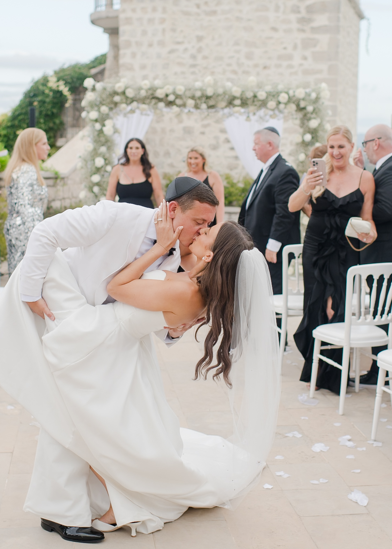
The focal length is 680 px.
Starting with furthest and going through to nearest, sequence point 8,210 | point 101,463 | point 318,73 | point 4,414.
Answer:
1. point 318,73
2. point 8,210
3. point 4,414
4. point 101,463

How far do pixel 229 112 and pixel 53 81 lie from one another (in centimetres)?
983

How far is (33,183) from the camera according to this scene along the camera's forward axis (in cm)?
625

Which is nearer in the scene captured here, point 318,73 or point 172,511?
point 172,511

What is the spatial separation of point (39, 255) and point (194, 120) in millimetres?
13789

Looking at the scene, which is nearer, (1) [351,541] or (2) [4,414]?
(1) [351,541]

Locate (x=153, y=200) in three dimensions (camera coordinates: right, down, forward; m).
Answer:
(-0.49, -0.84, 7.80)

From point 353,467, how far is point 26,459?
1.72 m

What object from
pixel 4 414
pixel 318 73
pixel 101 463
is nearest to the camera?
pixel 101 463

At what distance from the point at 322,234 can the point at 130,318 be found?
2467 millimetres

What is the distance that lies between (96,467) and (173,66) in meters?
14.6

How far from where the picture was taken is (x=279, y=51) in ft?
51.4

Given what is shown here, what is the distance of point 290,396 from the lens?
474cm

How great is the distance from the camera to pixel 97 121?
36.3 feet

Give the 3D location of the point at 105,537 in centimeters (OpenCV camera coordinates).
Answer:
(-37, 110, 284)

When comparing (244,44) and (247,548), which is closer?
(247,548)

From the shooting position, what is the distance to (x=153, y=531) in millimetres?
2877

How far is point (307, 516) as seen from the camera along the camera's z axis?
3048 mm

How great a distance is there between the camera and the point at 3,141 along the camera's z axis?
20.0 meters

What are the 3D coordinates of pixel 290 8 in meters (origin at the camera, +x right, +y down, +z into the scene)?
(2.16, -6.06, 15.55)

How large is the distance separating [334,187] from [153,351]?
2338 mm

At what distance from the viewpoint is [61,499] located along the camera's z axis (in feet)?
9.25

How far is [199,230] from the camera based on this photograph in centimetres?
274
